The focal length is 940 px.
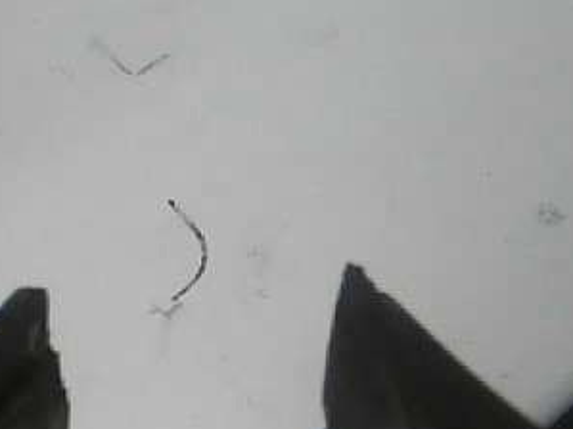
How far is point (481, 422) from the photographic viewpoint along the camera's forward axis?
0.298ft

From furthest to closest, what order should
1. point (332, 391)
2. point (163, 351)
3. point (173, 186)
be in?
1. point (173, 186)
2. point (163, 351)
3. point (332, 391)

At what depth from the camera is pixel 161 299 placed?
357 millimetres

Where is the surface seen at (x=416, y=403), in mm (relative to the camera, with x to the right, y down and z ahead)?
(12, 18, 94)

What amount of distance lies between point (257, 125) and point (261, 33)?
0.05 metres

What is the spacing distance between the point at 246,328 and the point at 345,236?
5.4 centimetres

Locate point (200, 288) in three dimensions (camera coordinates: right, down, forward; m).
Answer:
(-0.033, 0.028, 0.359)

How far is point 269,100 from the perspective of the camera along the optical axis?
395 mm

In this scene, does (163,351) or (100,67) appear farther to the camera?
(100,67)

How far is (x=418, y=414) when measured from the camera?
0.09m

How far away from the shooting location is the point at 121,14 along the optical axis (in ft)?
1.34

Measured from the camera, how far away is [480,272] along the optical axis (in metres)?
0.37

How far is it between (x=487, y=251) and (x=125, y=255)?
140 mm

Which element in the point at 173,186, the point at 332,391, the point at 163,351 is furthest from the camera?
the point at 173,186

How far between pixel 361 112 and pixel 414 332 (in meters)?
0.29

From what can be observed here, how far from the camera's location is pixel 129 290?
1.172 ft

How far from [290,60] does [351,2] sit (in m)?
0.04

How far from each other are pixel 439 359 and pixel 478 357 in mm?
260

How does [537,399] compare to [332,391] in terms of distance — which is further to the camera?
[537,399]

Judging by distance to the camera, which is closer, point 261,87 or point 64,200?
point 64,200

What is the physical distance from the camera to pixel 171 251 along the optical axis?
0.36 m

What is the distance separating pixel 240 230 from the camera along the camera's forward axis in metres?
0.37

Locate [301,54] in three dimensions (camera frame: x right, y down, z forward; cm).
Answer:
(0.7, -7.0, 40.6)
